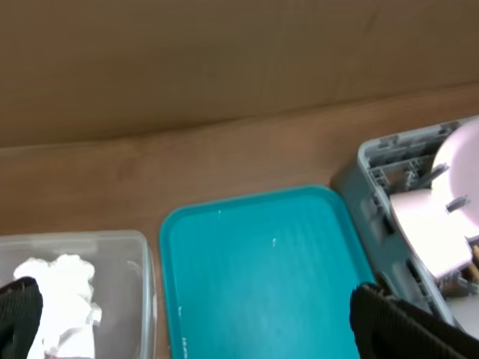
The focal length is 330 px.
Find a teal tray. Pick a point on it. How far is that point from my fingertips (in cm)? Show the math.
Where the fingertips would meet: pixel (194, 295), depth: about 9.5 cm
Teal tray: pixel (266, 267), depth: about 49.6 cm
Forward = object depth - fingertip depth = 49.6 - 9.5 = 40.1 cm
Right of the fingertips: about 10.7 cm
Down from the fingertips: about 10.0 cm
Distance = sqrt(forward^2 + right^2 + down^2) = sqrt(40.1^2 + 10.7^2 + 10.0^2) = 42.7 cm
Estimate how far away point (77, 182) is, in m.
0.58
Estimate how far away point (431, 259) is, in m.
0.39
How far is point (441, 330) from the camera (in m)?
0.07
